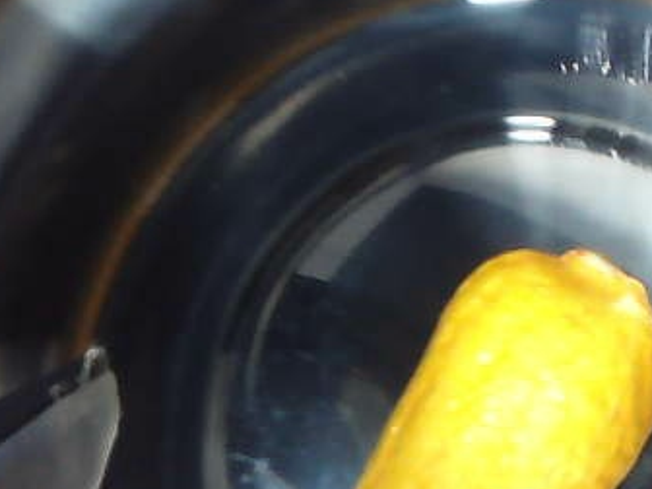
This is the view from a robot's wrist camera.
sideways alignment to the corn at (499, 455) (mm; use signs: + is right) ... 12
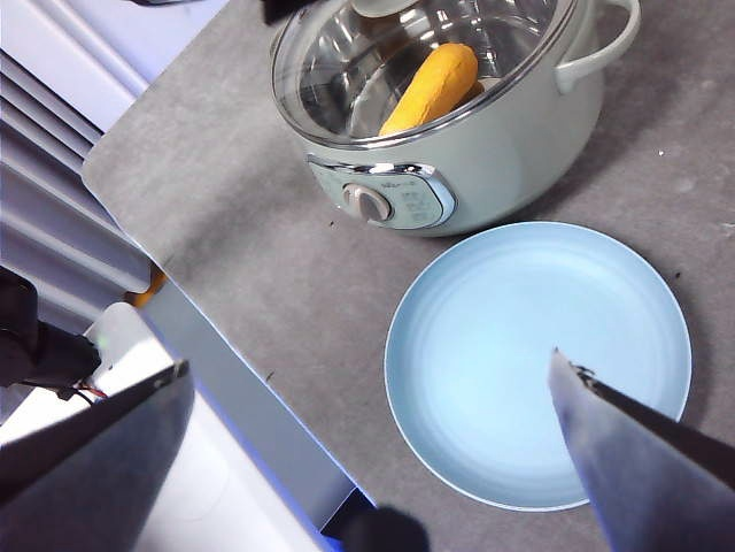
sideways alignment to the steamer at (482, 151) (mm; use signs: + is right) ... 71
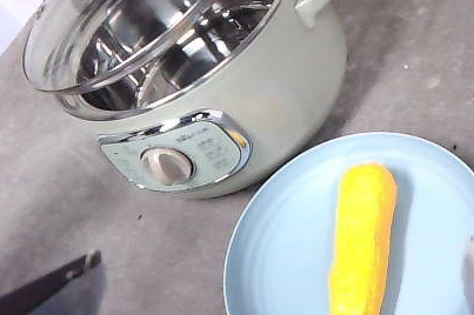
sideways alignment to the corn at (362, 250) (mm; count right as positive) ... 51
